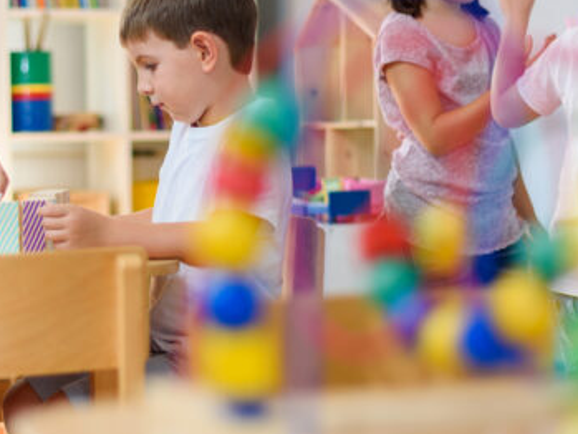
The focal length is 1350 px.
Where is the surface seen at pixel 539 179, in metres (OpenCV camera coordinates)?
(0.55, -0.08, 3.05)

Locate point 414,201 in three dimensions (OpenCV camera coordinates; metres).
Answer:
(0.20, -0.03, 2.15)

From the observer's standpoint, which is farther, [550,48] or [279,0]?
[279,0]

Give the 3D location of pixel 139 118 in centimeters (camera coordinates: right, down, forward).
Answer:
(-47, -31, 418)

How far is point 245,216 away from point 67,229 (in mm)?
1197

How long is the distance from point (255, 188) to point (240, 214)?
0.04 ft

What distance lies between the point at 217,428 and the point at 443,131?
1495 millimetres

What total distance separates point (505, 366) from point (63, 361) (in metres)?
0.86

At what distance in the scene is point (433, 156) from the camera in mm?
2108

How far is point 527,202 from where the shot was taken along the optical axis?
2307 mm

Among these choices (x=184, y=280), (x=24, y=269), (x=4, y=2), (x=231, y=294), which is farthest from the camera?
(x=4, y=2)

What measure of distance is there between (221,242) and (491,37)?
1.77m

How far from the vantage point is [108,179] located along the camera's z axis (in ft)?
14.1

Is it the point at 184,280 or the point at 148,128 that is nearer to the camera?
the point at 184,280

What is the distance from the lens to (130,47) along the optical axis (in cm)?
205

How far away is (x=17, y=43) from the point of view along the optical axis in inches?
169

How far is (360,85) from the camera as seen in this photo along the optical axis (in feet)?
11.4

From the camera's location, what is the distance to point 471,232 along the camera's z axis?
2.12 metres

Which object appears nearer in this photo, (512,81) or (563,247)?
(563,247)

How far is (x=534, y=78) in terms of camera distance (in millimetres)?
1980

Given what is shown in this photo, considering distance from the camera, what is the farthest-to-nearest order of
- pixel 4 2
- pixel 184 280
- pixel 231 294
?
pixel 4 2
pixel 184 280
pixel 231 294

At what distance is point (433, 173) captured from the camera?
2.14 m

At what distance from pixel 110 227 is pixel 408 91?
21.6 inches
